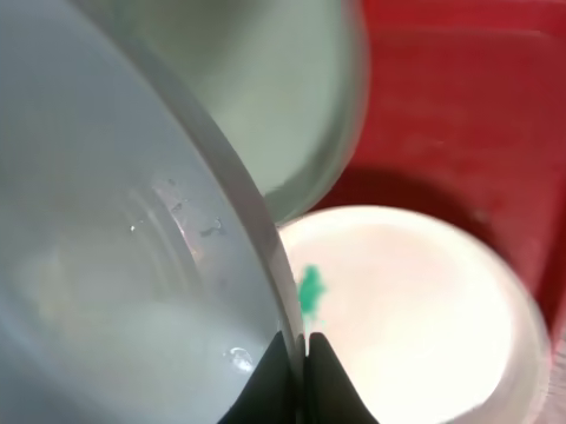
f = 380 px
(1) Pixel 166,138 further away than pixel 44,256?
Solution: no
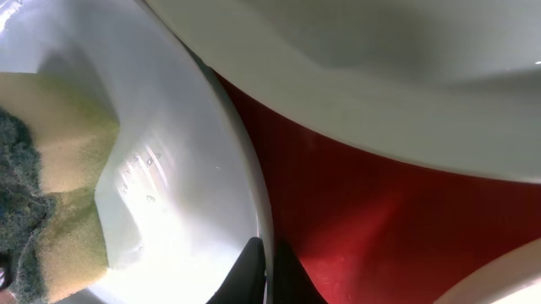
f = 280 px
(2) Pixel 492,98 further away than pixel 184,272?
Solution: no
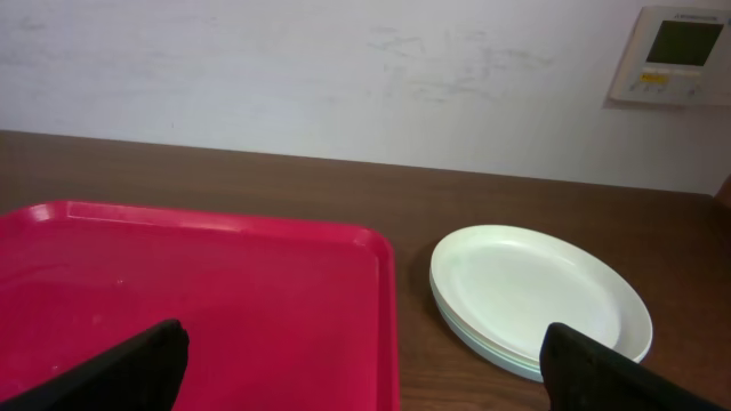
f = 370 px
(3) Pixel 169,243 further away than pixel 176,188?
Solution: no
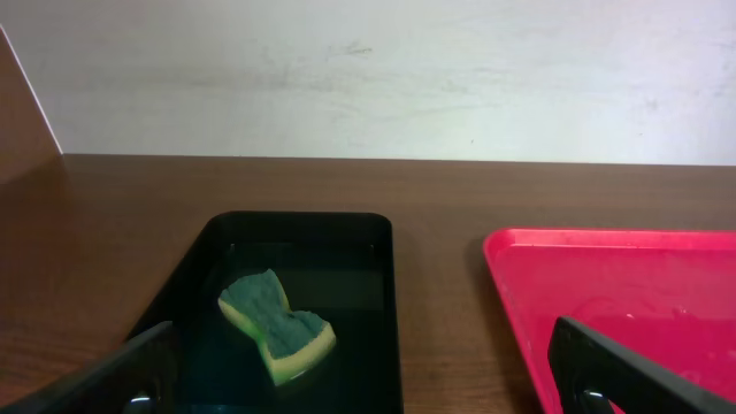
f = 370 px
(4) Pixel 197,66 further away than pixel 40,229?
Solution: yes
